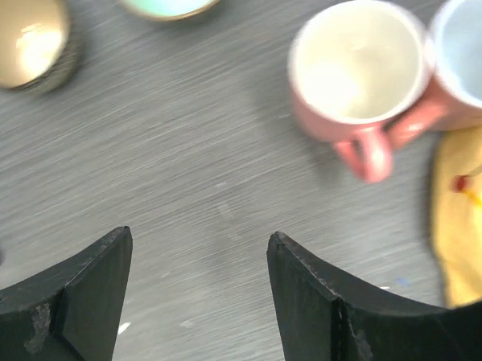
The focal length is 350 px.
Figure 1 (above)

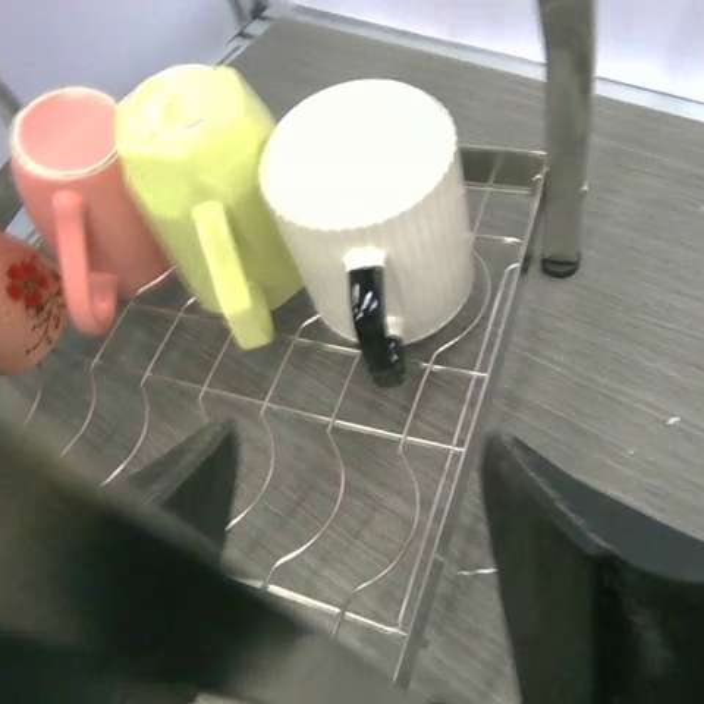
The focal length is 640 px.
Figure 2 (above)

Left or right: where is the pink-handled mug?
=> left
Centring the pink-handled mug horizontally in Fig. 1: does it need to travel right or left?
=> left
